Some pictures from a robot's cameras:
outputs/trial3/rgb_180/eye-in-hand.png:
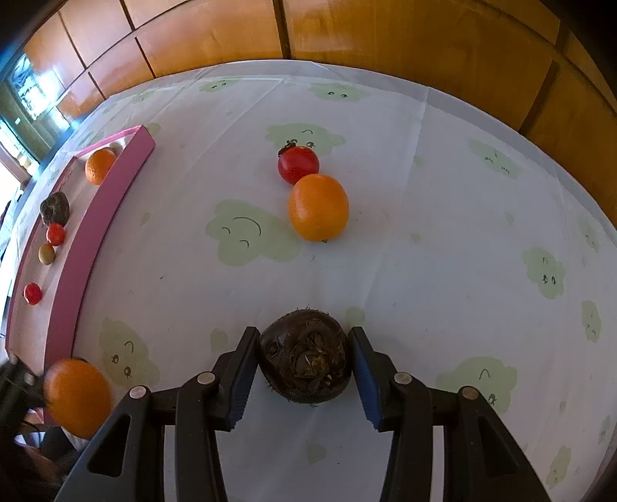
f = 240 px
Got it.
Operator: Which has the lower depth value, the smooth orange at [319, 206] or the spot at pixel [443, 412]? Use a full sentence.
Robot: Of the smooth orange at [319, 206] and the spot at pixel [443, 412], the shallower in depth is the spot at pixel [443, 412].
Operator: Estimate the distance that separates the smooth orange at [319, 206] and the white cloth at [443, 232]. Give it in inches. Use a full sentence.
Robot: A string stretched from the smooth orange at [319, 206] to the white cloth at [443, 232] would measure 3.4 inches.
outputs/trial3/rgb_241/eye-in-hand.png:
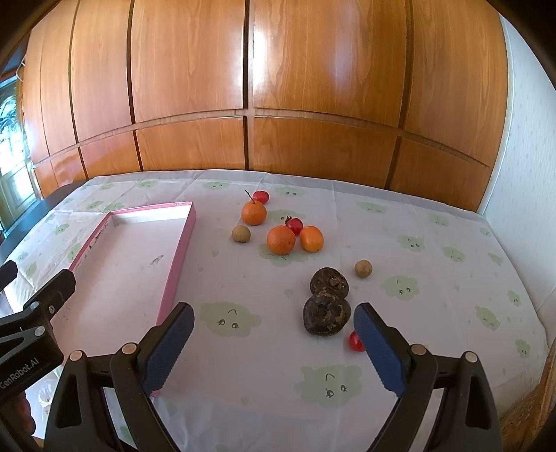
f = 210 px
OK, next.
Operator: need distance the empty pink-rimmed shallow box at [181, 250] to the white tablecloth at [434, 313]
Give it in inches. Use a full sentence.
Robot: Between the empty pink-rimmed shallow box at [181, 250] and the white tablecloth at [434, 313], the distance is 14.0 inches.
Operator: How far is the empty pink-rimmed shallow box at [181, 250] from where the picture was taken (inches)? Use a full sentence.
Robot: From the lens, the empty pink-rimmed shallow box at [181, 250] is about 10.5 inches away.
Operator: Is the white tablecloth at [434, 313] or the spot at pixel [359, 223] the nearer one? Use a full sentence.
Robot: From the camera's viewpoint, the closer of the white tablecloth at [434, 313] and the spot at pixel [359, 223] is the white tablecloth at [434, 313].
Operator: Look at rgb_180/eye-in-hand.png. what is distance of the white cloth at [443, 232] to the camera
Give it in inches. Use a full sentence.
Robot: Along the camera's viewing axis, the white cloth at [443, 232] is 5.3 inches out.
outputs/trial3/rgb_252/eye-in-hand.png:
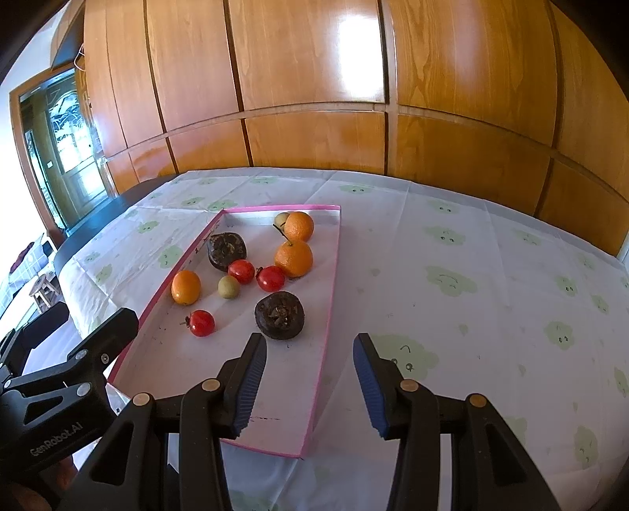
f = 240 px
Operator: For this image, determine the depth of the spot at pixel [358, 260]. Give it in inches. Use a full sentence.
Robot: The spot at pixel [358, 260] has a depth from the camera of 11.2 inches.
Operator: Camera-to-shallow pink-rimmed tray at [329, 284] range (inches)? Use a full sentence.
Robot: Measured from the camera, the shallow pink-rimmed tray at [329, 284] is 10.0 inches away.
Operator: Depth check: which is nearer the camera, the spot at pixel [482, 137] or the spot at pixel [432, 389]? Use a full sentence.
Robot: Of the spot at pixel [482, 137] and the spot at pixel [432, 389], the one in front from the camera's view is the spot at pixel [432, 389].
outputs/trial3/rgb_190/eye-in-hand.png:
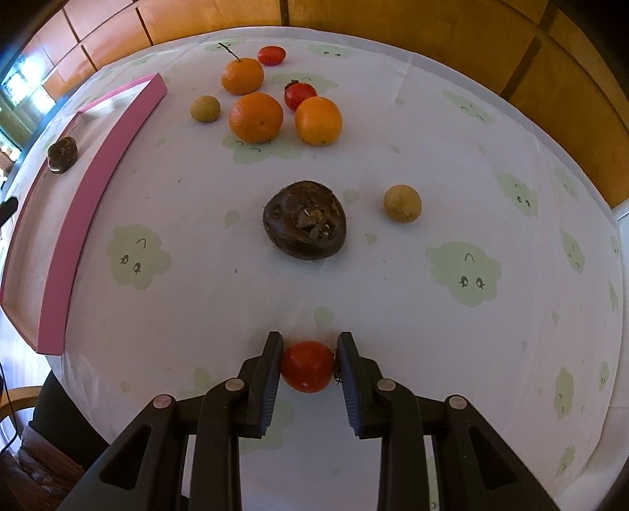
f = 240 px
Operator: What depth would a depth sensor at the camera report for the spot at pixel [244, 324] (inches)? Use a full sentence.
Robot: The estimated depth of the spot at pixel [244, 324] from the camera is 4.9 inches.
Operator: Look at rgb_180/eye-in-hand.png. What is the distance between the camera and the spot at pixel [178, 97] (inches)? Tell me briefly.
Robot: The depth of the spot at pixel [178, 97] is 9.4 inches.
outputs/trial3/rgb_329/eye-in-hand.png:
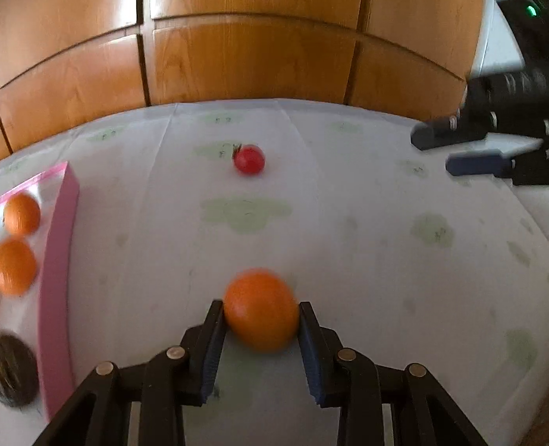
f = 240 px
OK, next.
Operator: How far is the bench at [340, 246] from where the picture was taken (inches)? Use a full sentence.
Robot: Measured from the camera, the bench at [340, 246] is 6.5 inches away.
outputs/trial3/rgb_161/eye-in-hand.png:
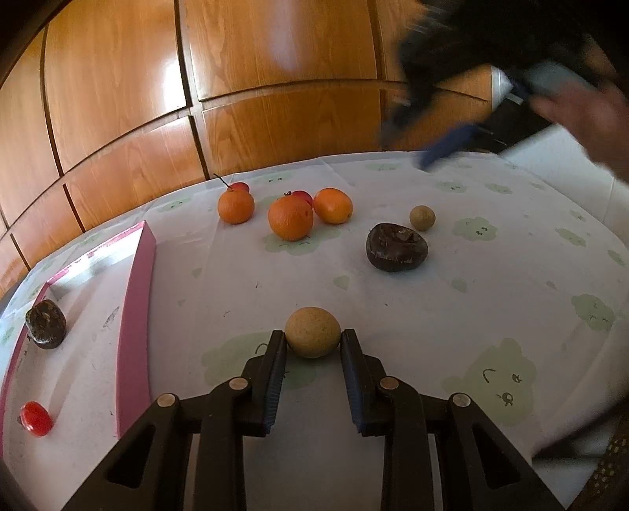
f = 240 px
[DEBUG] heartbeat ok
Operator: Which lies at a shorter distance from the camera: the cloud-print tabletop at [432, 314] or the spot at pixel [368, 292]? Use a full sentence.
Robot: Comparing the cloud-print tabletop at [432, 314] and the spot at pixel [368, 292], the smaller distance from the camera belongs to the cloud-print tabletop at [432, 314].
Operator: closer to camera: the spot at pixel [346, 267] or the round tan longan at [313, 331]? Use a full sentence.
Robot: In this photo, of the spot at pixel [346, 267] and the round tan longan at [313, 331], the one closer to the camera is the round tan longan at [313, 331].
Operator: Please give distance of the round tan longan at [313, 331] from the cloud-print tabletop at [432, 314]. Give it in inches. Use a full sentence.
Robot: As the crow flies, the round tan longan at [313, 331] to the cloud-print tabletop at [432, 314] is 3.0 inches.
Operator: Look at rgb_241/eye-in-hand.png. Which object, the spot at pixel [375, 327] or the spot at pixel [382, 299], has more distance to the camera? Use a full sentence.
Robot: Given the spot at pixel [375, 327] and the spot at pixel [382, 299], the farther one from the lens is the spot at pixel [382, 299].
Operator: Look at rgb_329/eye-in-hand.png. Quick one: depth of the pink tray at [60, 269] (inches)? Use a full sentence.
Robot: From where the picture was taken, the pink tray at [60, 269] is about 4.1 inches away.
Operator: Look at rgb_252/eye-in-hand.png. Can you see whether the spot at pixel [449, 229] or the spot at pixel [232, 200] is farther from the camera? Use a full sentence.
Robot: Depth comparison of the spot at pixel [449, 229] and the spot at pixel [232, 200]: the farther is the spot at pixel [232, 200].
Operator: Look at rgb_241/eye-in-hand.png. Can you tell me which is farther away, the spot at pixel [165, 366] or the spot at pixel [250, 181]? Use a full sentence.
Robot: Of the spot at pixel [165, 366] and the spot at pixel [250, 181], the camera is farther from the spot at pixel [250, 181].
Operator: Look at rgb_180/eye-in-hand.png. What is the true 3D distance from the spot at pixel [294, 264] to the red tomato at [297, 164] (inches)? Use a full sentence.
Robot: Measured in 3D, the distance from the spot at pixel [294, 264] to the red tomato at [297, 164] is 2.5 inches.
